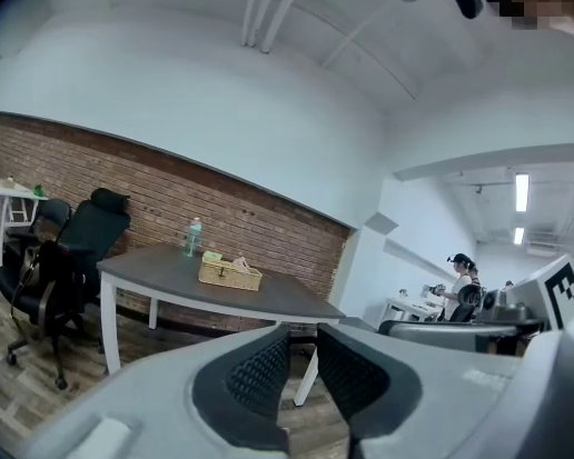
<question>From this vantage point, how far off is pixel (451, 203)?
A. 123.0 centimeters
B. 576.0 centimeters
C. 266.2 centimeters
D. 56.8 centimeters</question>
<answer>C. 266.2 centimeters</answer>
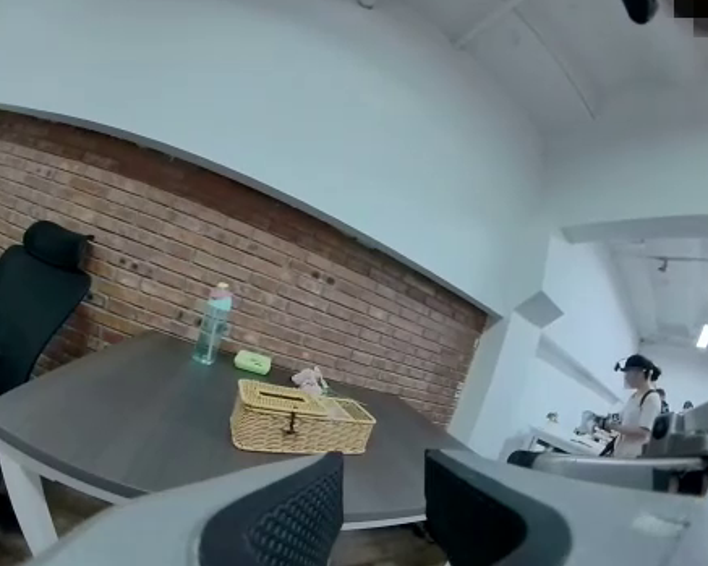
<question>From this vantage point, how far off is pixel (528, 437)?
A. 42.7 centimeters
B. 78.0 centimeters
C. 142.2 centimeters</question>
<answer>C. 142.2 centimeters</answer>
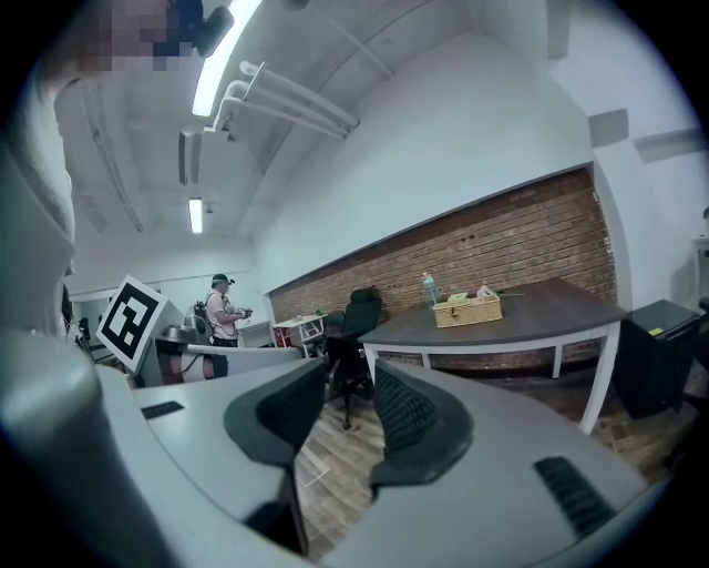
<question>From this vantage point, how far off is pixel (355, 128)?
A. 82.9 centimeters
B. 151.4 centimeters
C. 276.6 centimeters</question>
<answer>B. 151.4 centimeters</answer>
